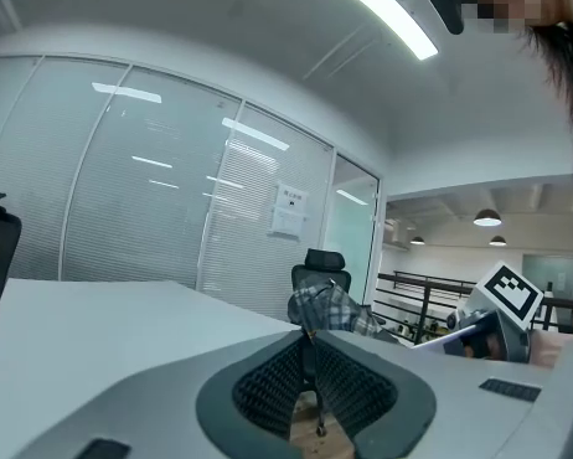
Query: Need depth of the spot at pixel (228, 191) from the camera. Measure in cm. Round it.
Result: Estimated at 148 centimeters.
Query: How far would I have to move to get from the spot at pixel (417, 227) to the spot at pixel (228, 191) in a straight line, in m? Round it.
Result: approx 5.20 meters
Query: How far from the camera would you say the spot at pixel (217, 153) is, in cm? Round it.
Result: 144 centimeters or so.
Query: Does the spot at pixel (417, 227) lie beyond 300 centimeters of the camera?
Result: yes
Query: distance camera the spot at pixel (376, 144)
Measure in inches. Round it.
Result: Roughly 95 inches from the viewpoint.
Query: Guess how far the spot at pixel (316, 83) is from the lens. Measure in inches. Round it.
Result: Roughly 76 inches from the viewpoint.
